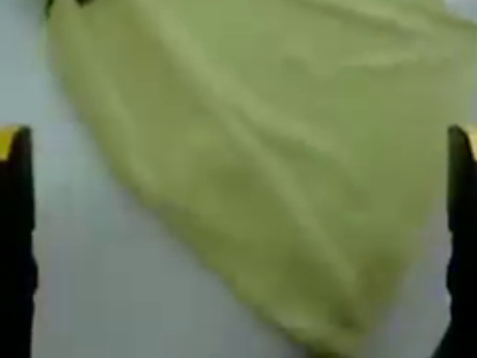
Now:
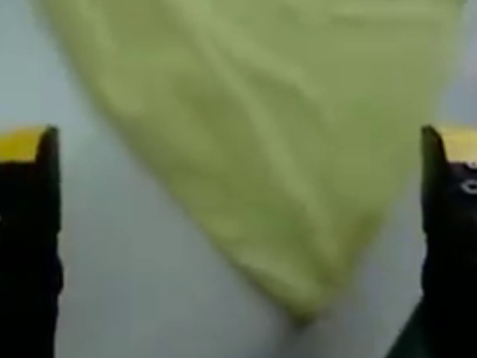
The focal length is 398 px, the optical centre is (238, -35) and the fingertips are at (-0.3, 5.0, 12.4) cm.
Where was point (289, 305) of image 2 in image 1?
[313, 346]
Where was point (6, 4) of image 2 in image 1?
[20, 83]
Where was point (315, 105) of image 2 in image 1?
[337, 163]
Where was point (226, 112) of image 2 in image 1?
[251, 181]
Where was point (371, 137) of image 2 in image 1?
[393, 187]
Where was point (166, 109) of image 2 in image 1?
[192, 182]
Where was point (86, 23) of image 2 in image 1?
[109, 108]
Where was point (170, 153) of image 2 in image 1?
[198, 225]
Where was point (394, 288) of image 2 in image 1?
[417, 323]
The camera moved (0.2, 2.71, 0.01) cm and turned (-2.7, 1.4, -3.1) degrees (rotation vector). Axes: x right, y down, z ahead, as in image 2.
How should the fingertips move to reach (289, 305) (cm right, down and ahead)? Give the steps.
Match in image 1: (313, 346)
Lens distortion: too large to triangulate
Depth ~ 11.8 cm
Right of the camera ~ 2.1 cm
Down from the camera ~ 14.1 cm
Offset = (right, down, depth) - fingertips = (2.1, 14.1, 11.8) - (-0.3, 5.0, 12.4) = (2.4, 9.1, -0.6) cm
Is that point where the fingertips would close? no
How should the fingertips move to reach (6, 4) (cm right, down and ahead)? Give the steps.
Match in image 1: (20, 83)
Lens distortion: too large to triangulate
Depth ~ 15.5 cm
Right of the camera ~ -10.3 cm
Down from the camera ~ 1.8 cm
Offset = (right, down, depth) - fingertips = (-10.3, 1.8, 15.5) - (-0.3, 5.0, 12.4) = (-10.0, -3.2, 3.1) cm
Is that point where the fingertips would close? no
